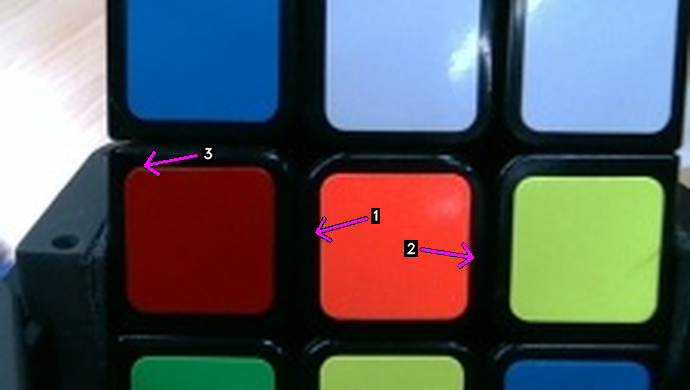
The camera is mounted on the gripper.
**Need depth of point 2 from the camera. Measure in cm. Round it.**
around 7 cm

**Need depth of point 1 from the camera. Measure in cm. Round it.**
around 7 cm

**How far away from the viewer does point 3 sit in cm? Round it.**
around 7 cm

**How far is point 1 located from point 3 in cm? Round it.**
around 2 cm

